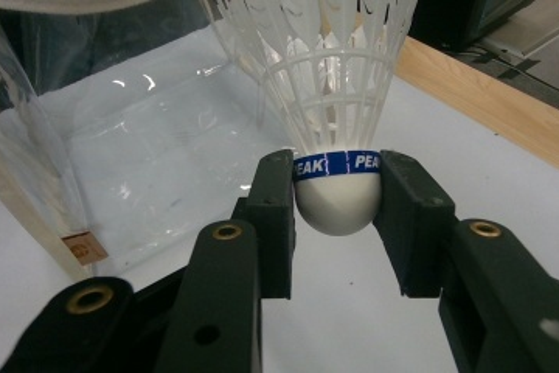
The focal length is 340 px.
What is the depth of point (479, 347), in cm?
6.5
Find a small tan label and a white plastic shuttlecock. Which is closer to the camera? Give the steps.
Small tan label: pixel (83, 243), depth ~ 23.2 cm
White plastic shuttlecock: pixel (317, 48), depth ~ 9.5 cm
Compare the depths: 9.5 < 23.2
Closer to the camera: white plastic shuttlecock
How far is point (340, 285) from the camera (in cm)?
24.9
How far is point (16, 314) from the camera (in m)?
0.26
